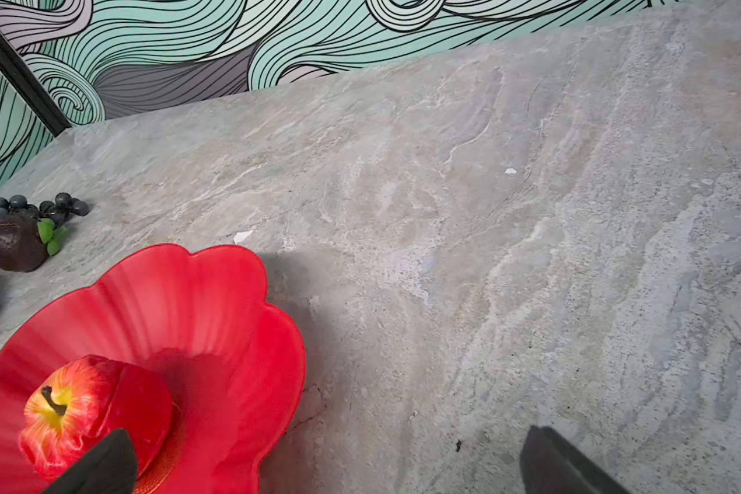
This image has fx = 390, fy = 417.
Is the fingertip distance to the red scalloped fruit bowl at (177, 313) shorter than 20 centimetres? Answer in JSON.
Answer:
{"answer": false}
